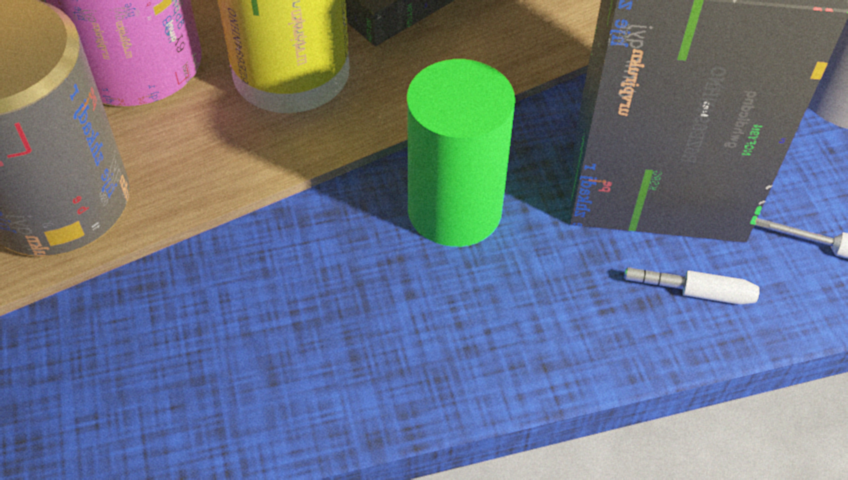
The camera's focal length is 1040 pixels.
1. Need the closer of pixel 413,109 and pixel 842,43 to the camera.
Closer: pixel 413,109
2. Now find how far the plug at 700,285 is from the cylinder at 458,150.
About 14.0 cm.
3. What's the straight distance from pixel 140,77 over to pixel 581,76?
That's roughly 24.9 cm.
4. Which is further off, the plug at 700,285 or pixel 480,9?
Pixel 480,9 lies farther out.
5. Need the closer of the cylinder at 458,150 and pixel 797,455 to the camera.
The cylinder at 458,150 is closer to the camera.
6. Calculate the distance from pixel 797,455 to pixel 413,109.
Approximately 84.7 cm.
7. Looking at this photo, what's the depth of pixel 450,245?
Somewhere near 53.4 cm.
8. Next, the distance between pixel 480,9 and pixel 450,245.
That's roughly 17.3 cm.
